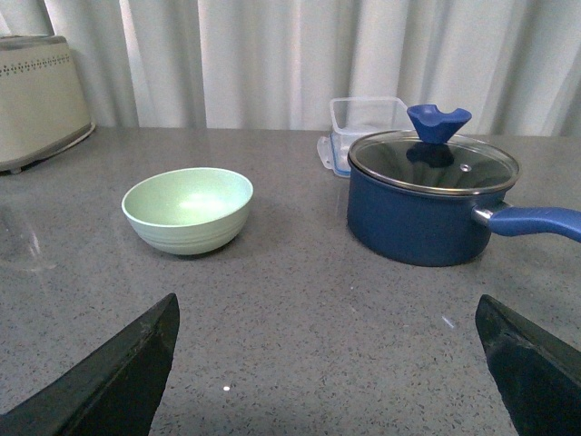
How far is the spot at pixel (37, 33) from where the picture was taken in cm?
69.0
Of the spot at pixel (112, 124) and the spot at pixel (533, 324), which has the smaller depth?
spot at pixel (533, 324)
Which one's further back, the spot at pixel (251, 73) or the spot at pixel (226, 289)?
spot at pixel (251, 73)
